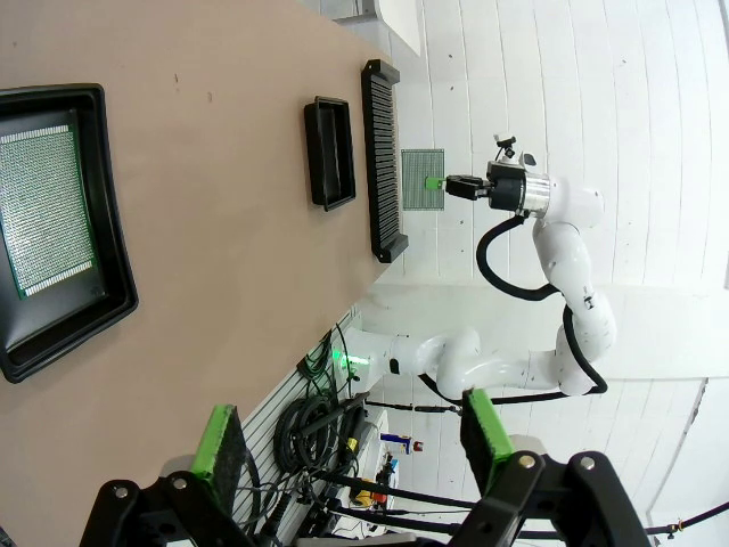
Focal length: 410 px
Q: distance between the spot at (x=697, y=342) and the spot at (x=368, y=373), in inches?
71.2

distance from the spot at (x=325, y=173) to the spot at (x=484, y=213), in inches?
60.8

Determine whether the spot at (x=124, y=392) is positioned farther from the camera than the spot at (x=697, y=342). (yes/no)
No.

